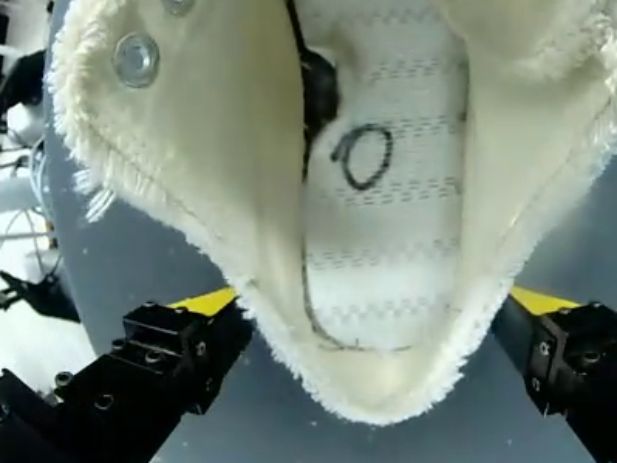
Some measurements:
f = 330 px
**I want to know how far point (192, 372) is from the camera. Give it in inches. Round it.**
3 inches.

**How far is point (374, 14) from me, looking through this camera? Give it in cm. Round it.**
11 centimeters.

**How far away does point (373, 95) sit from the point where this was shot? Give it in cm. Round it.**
11 centimeters.

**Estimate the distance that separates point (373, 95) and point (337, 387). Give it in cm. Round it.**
11 centimeters.

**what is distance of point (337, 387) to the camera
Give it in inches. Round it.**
4 inches.

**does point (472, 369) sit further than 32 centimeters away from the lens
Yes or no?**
No.

